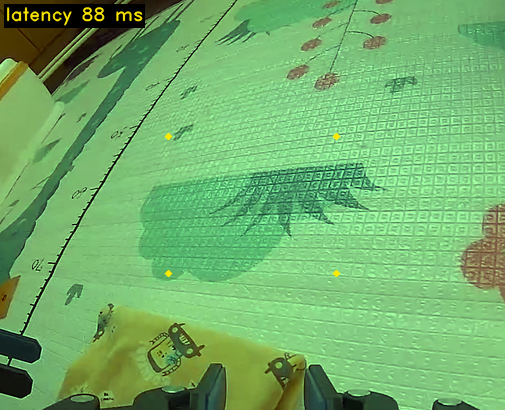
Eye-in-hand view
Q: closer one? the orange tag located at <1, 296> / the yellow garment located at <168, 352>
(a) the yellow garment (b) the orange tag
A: (a)
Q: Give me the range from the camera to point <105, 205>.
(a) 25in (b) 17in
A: (b)
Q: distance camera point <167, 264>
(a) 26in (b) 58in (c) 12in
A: (c)
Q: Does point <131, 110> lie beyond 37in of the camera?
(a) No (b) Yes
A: (a)
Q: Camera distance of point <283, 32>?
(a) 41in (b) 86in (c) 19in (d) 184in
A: (c)
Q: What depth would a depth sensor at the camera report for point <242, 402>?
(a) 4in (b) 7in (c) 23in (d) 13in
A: (b)
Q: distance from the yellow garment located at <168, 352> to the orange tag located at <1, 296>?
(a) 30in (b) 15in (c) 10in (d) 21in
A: (b)
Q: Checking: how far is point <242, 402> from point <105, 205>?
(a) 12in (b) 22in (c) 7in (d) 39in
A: (a)
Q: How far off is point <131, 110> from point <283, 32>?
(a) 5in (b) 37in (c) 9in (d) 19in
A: (c)
